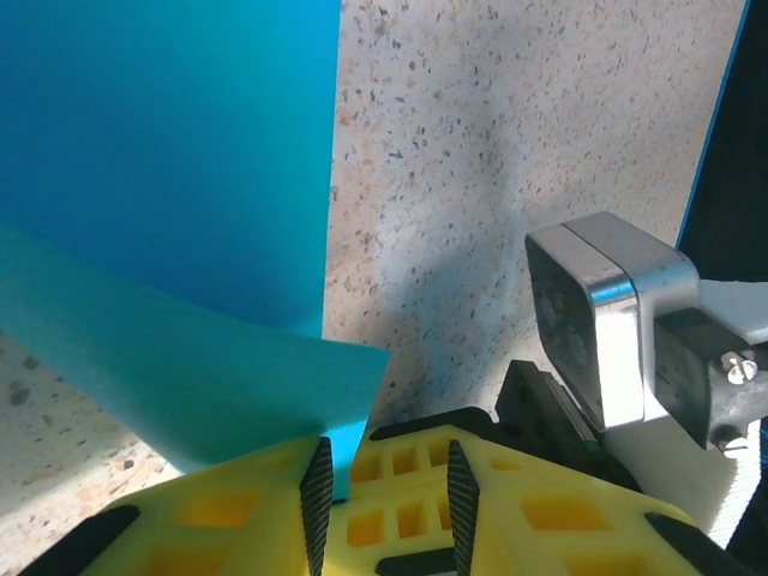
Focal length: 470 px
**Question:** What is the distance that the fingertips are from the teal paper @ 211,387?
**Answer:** It's 3.7 centimeters.

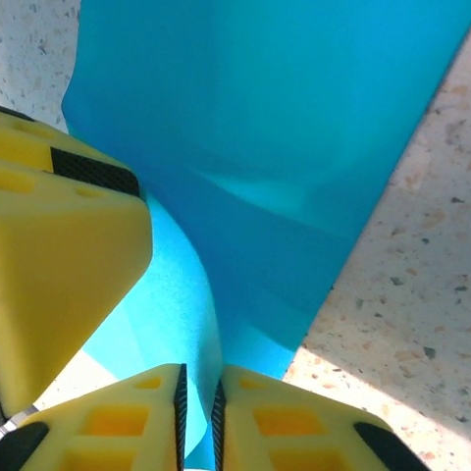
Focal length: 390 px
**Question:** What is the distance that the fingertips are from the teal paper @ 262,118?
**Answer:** It's 6.5 centimeters.

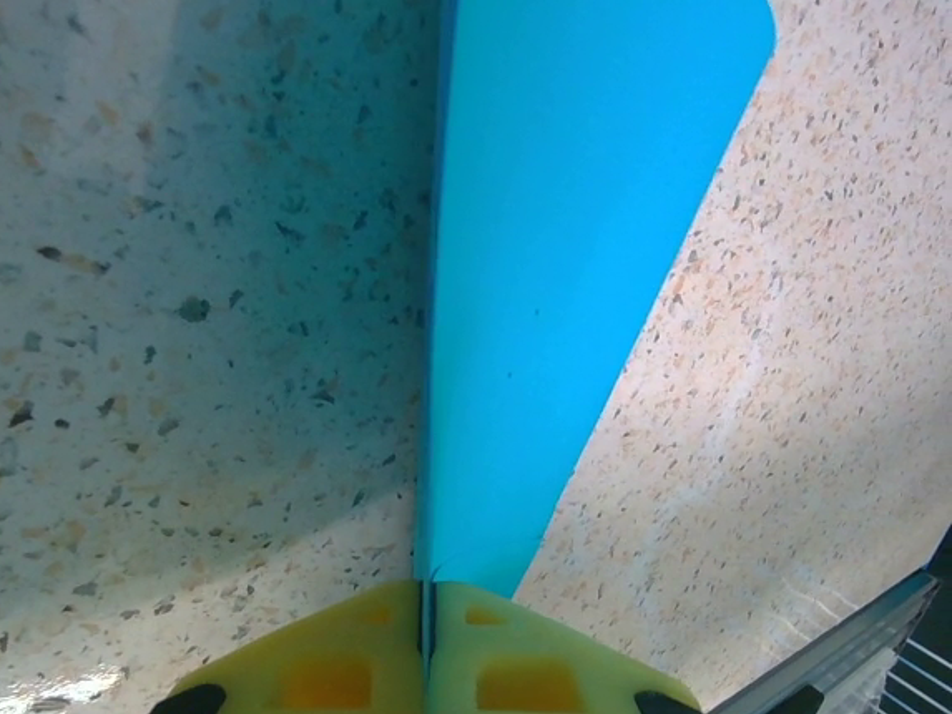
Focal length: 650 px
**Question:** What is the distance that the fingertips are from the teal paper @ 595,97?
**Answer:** It's 8.2 centimeters.

